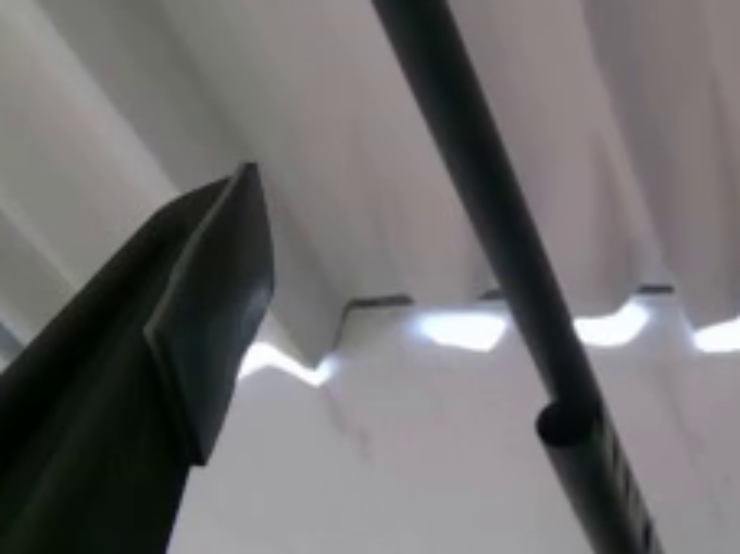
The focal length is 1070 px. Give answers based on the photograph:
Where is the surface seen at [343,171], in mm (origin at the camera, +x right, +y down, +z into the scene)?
(-28, -139, 1423)

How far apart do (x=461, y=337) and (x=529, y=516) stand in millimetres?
314

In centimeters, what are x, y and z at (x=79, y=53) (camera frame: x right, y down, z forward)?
(-30.6, -24.3, 122.4)

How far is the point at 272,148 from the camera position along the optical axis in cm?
140.1

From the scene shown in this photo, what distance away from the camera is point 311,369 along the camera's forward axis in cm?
158.1

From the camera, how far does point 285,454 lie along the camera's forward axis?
1.514m

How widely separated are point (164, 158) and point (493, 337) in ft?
1.645

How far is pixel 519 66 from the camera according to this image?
47.09 inches

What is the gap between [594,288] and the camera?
1.409m

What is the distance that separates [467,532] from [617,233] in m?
0.419

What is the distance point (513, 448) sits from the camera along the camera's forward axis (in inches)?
53.84

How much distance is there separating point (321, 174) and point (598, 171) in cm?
37.4

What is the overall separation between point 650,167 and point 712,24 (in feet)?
0.624

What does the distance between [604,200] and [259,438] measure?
594mm

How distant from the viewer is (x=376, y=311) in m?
1.612

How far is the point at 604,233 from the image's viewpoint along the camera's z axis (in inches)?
52.91

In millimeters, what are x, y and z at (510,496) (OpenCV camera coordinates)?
(176, 273, 1323)

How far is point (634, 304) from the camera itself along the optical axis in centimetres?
142.7
